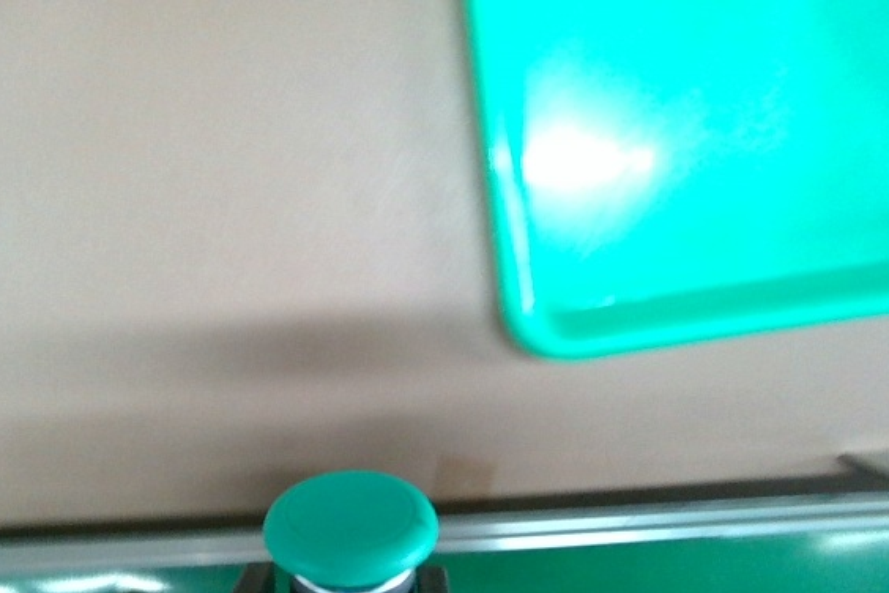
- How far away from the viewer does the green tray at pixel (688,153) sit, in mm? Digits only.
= 272
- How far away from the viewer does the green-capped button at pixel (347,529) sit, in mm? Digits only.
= 137
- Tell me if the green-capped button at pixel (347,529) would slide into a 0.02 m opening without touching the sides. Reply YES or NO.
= NO
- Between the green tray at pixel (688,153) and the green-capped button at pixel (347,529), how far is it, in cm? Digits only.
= 23.9
